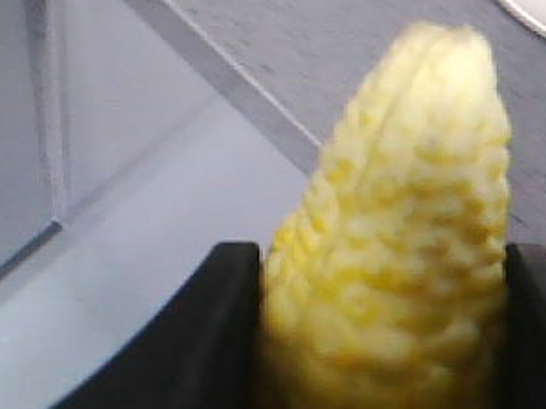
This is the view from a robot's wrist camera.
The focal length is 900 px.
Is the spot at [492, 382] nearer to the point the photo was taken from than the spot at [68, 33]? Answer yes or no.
Yes.
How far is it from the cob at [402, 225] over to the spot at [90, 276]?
Roughly 122.7 cm.
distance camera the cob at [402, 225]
Roughly 10.2 cm.
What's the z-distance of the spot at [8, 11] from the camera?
Roughly 57.1 cm.
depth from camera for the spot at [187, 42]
Roughly 49.5 cm.
